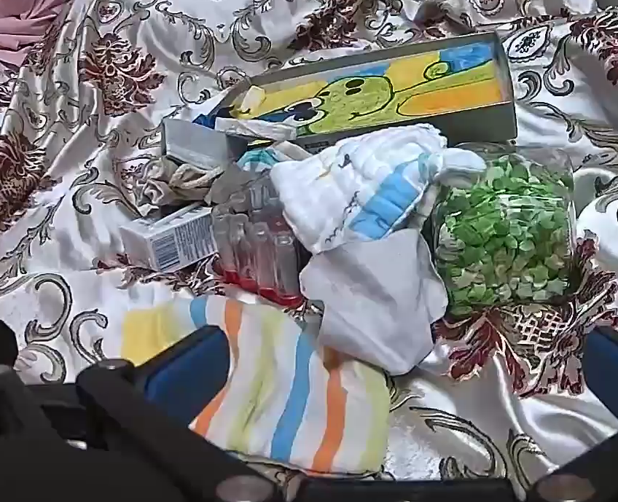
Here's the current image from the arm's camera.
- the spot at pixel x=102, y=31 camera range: 92.7 cm
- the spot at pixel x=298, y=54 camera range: 91.6 cm
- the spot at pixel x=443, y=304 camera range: 34.7 cm
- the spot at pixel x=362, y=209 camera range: 34.9 cm
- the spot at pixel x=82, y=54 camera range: 88.1 cm
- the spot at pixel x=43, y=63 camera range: 96.2 cm
